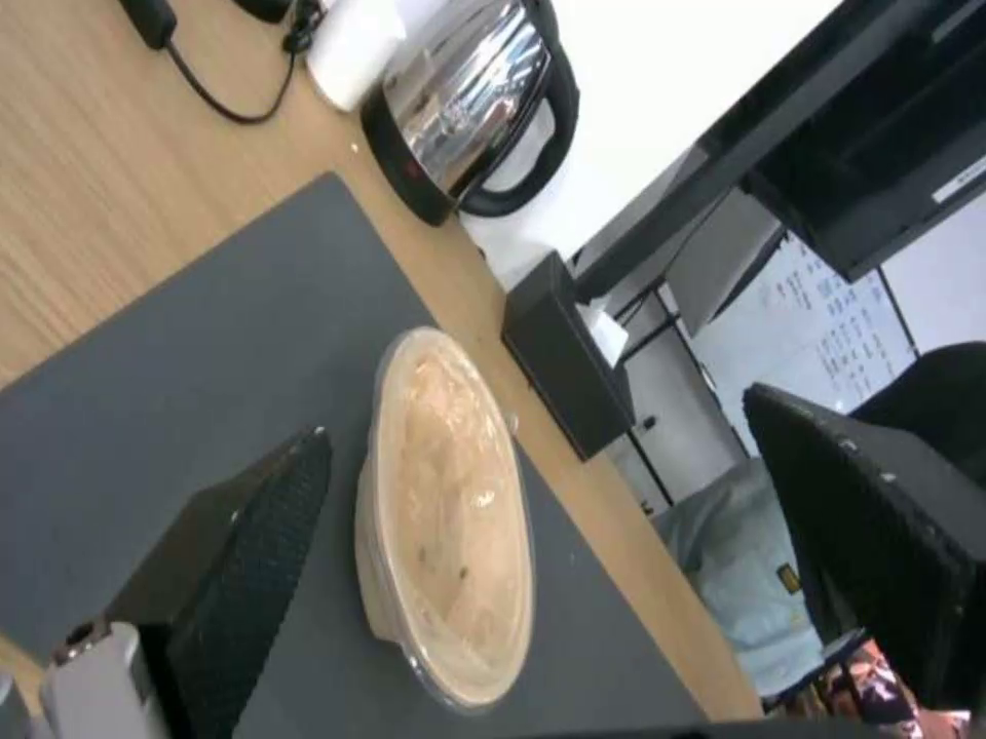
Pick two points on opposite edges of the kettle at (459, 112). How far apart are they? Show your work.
Real size ~ 25.0 cm
Edges: (368, 141), (573, 78)
Size in the image = sqrt((573 - 368)**2 + (141 - 78)**2) = 214 px
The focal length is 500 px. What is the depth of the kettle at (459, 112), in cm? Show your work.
Distance from the camera = focal length * real size / size in the image = 500 * 25.0 / 214 = 58.4 cm
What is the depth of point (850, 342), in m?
2.493
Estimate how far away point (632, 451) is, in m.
3.129
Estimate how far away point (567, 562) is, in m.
0.559
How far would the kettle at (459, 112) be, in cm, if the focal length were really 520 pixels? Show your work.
Distance from the camera = focal length * real size / size in the image = 520 * 25.0 / 214 = 60.7 cm
